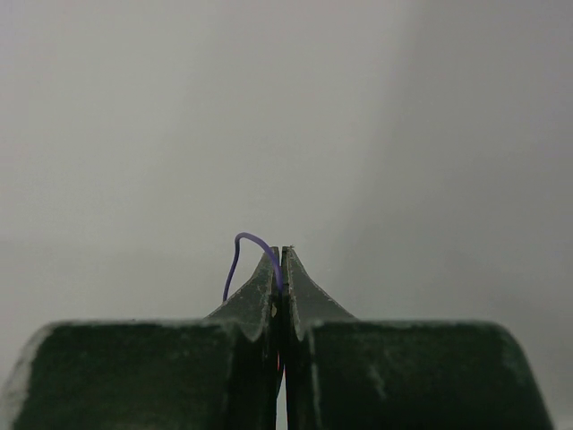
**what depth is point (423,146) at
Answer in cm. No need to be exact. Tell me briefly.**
Point (423,146) is at a depth of 33 cm.

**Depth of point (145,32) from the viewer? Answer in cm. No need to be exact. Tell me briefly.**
The distance between the lens and point (145,32) is 29 cm.

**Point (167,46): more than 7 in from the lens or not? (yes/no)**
yes

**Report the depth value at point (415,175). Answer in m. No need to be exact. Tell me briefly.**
The camera sees point (415,175) at a depth of 0.34 m.

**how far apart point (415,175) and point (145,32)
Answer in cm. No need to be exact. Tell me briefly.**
As the crow flies, point (415,175) to point (145,32) is 27 cm.

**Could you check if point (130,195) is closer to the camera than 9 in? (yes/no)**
no

